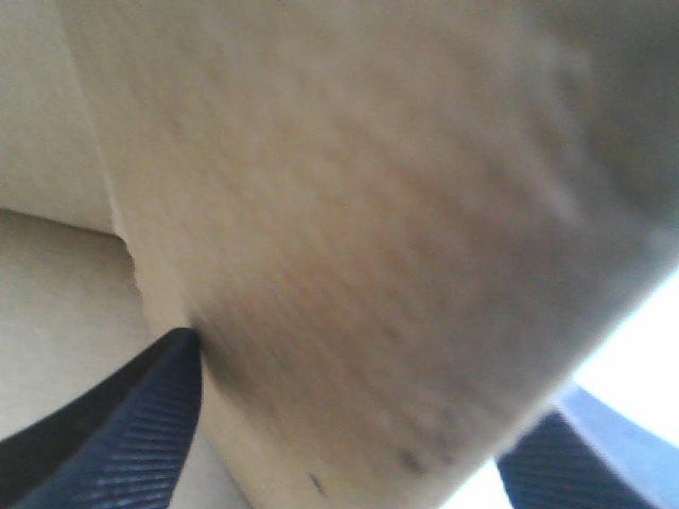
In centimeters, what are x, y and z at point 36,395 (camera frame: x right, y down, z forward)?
(-10.5, 5.7, 18.4)

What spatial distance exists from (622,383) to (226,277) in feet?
0.598

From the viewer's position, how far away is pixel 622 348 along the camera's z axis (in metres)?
0.221

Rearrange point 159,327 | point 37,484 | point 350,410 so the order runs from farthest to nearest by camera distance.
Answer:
point 159,327
point 350,410
point 37,484

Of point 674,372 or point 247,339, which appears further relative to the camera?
point 674,372

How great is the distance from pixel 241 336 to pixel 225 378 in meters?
0.026

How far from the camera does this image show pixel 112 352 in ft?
0.642

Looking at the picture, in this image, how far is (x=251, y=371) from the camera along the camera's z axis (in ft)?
0.365

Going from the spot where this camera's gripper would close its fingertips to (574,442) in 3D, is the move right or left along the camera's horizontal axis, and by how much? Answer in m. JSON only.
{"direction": "right", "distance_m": 0.035}

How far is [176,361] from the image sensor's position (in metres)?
0.104

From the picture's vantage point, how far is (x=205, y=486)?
6.78 inches

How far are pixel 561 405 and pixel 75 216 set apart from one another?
0.206 m

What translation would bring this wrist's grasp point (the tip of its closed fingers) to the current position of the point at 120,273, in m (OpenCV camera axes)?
(-0.091, -0.014, 0.095)

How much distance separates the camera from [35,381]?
0.186 meters

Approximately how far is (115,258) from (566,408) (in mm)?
188

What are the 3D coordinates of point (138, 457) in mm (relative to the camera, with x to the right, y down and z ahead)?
(-33, 38, 88)

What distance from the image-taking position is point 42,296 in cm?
20.7

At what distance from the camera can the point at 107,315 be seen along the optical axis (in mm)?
204

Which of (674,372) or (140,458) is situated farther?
(674,372)

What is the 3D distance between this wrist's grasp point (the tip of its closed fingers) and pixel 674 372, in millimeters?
167

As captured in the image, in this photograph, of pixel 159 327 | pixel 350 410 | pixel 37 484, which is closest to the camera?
pixel 37 484

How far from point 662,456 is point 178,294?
0.337 feet

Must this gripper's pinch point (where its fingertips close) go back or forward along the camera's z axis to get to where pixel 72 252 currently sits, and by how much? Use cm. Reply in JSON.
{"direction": "forward", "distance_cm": 9.8}

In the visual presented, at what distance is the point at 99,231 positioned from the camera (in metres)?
0.229

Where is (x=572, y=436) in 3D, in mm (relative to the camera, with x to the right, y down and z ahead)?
(36, 32, 82)

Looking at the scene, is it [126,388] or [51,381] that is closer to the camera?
[126,388]

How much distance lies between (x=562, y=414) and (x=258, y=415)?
67 millimetres
